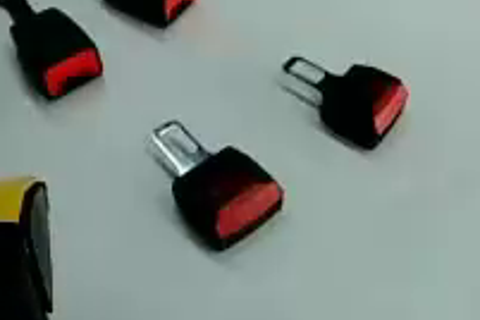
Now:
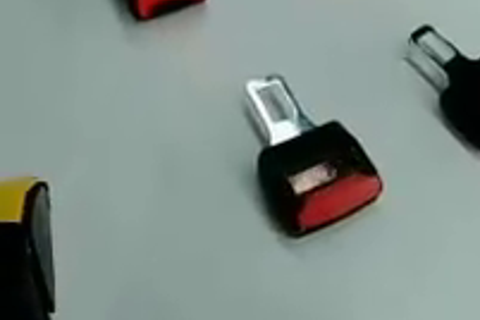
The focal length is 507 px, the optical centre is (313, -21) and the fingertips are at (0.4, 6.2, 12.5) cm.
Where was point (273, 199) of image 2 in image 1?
[192, 221]
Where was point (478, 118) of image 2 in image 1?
[356, 122]
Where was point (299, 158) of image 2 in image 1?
[207, 183]
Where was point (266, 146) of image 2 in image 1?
[176, 179]
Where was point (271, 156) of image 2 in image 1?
[182, 186]
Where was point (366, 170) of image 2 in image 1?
[267, 183]
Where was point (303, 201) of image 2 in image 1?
[219, 218]
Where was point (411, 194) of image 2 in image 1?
[311, 197]
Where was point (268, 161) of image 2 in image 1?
[181, 190]
